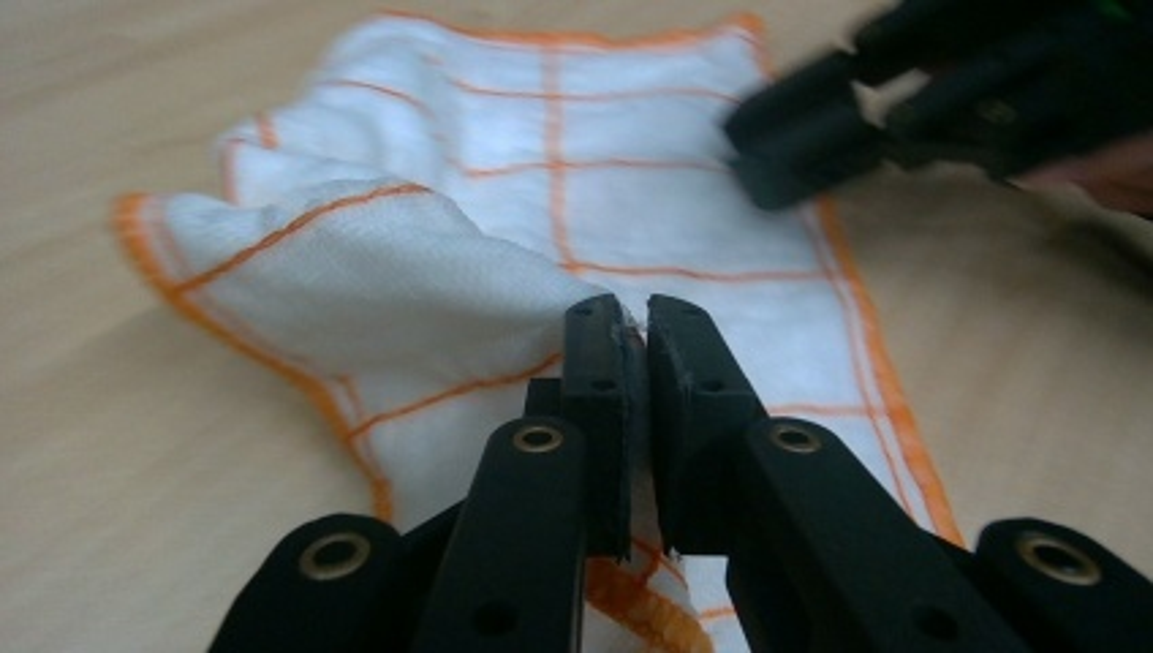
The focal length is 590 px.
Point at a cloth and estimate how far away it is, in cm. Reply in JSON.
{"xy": [485, 180], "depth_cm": 19.4}
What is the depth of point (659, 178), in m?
0.207
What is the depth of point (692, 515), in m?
0.078
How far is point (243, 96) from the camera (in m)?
0.201
